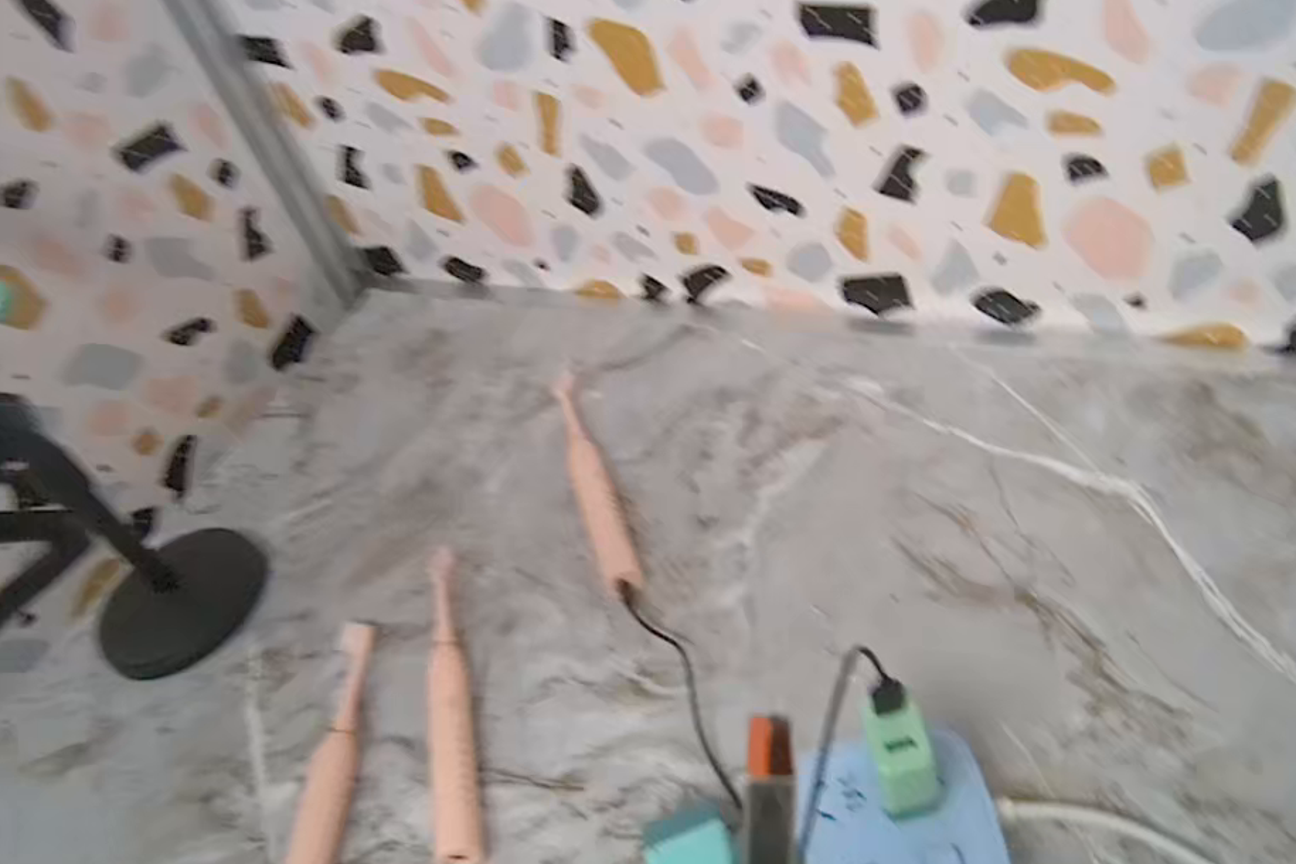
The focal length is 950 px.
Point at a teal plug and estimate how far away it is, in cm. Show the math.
Position in the image: (895, 734)
Opposite edges: (878, 681), (921, 813)
Span in pixels = √((921 - 878)² + (813 - 681)²) = 139 px
Actual span ≈ 5.8 cm
Distance from the camera = focal length × actual span / span in pixels = 950 × 5.8 / 139 = 39.6 cm
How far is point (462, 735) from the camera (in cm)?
53.2
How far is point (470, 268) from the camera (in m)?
0.883
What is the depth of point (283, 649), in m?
0.625
